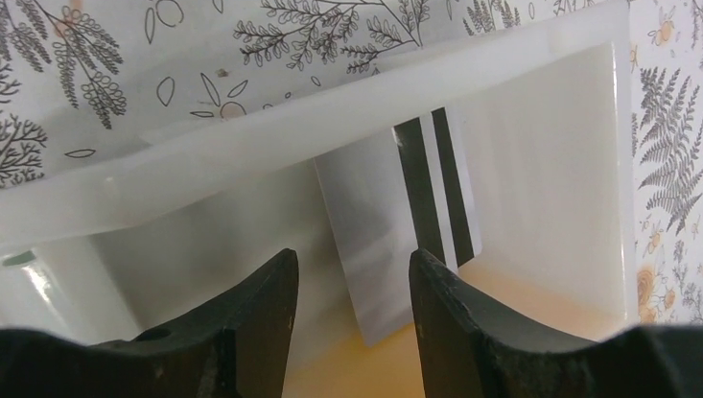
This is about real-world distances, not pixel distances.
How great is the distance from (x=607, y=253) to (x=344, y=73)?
118 millimetres

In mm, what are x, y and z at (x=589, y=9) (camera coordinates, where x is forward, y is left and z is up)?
(112, -65, 52)

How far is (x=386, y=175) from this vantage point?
16.1cm

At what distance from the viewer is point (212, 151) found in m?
0.071

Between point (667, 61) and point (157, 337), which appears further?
point (667, 61)

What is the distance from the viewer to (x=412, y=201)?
16.9cm

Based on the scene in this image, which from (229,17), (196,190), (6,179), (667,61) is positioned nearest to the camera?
(196,190)

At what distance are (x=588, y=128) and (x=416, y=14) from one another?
0.086 meters

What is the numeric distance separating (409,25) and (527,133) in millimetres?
68

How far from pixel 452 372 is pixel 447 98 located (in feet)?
0.190

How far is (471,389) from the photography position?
0.221 ft

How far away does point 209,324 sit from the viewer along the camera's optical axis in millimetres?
80

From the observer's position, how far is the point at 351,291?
162 mm

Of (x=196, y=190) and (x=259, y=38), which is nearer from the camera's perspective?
(x=196, y=190)

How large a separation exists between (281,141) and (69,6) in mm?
91

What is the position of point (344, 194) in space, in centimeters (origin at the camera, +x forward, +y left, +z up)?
(15.4, 0.2, 0.2)

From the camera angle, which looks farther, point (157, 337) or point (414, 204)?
point (414, 204)

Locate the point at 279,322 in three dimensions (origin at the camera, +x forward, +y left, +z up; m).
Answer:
(0.110, 0.019, -0.033)

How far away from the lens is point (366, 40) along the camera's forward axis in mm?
167

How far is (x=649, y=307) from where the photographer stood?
337mm

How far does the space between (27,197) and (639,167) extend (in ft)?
1.119

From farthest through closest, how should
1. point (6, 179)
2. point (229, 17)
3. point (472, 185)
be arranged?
1. point (472, 185)
2. point (229, 17)
3. point (6, 179)

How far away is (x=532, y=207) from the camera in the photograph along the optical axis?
16.8cm
